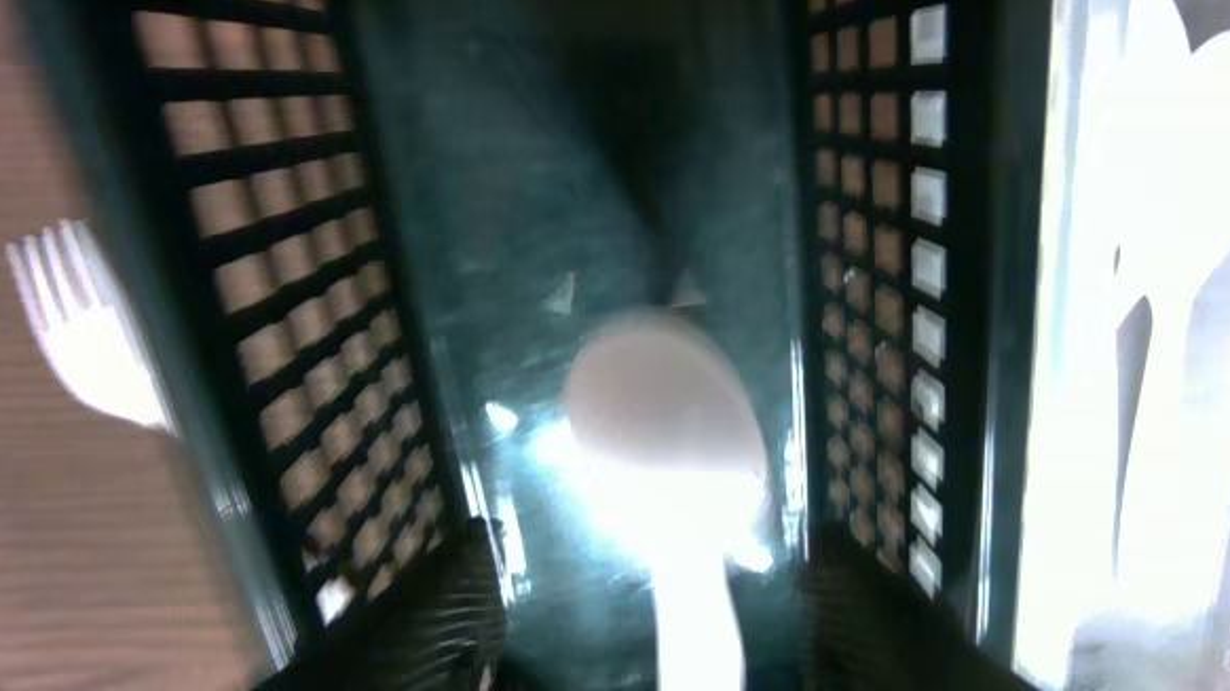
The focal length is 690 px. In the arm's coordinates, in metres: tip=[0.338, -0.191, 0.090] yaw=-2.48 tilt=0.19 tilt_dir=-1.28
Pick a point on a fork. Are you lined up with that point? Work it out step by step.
Fork: at (85, 332)
Spot straight below the gripper: (616, 342)
Gap right in the image ~ -0.140 m
Gap up in the image ~ 0.003 m
Image right, in the arm's axes = (cos(yaw), sin(yaw)) = (cos(-2.48), sin(-2.48)) = (-0.789, -0.614)
Image up, in the arm's axes = (-sin(yaw), cos(yaw)) = (0.614, -0.789)
Move = gap right * image right + gap up * image up = -0.140 * (-0.789, -0.614) + 0.003 * (0.614, -0.789) = (0.112, 0.084) m
Target = tip + move = (0.338, -0.191) + (0.112, 0.084) = (0.450, -0.107) m
Length of the move = sqrt(0.112**2 + 0.084**2) = 0.140 m
Lined up (within 0.02 m)? 0.140 >= 0.02, so no
